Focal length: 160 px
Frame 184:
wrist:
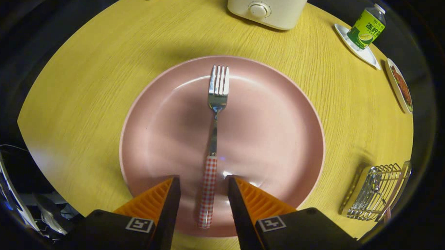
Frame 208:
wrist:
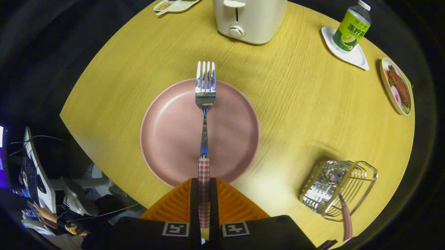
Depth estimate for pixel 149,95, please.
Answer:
Around 29.0 cm.
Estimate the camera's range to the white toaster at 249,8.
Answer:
Around 18.9 cm.
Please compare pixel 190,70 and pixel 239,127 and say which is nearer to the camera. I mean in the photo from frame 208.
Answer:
Pixel 239,127.
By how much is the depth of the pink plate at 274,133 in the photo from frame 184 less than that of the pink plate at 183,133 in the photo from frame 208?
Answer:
9.9 cm.
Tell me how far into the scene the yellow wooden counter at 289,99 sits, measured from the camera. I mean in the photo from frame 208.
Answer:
Around 26.3 cm.
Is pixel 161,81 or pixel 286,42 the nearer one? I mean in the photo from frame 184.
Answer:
Pixel 161,81.
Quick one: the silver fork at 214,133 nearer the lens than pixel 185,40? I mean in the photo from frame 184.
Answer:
Yes.
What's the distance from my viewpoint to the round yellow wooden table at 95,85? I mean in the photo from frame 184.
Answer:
Around 16.6 cm.
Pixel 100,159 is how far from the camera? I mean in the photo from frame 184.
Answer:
Around 14.4 cm.
